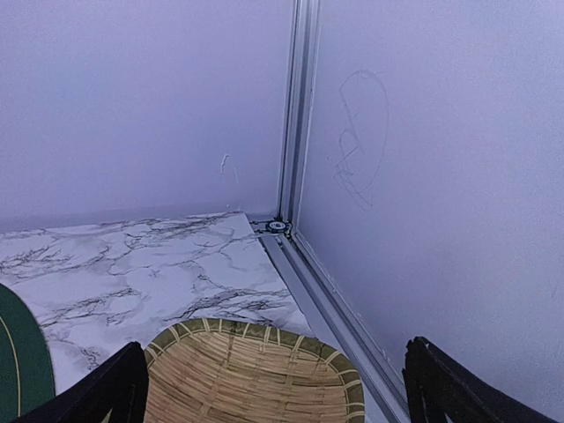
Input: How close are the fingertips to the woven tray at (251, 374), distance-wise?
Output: about 0.149 meters
